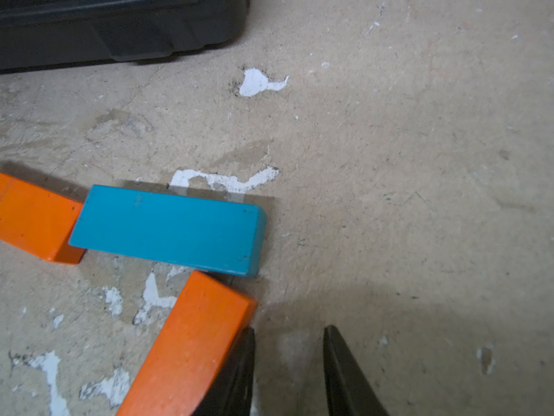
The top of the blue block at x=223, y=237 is 15 millimeters above the work surface.
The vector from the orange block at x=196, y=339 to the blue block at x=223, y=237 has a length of 38 millimeters.
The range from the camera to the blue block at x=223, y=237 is 102 millimeters.
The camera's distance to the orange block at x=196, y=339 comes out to 91 millimeters.
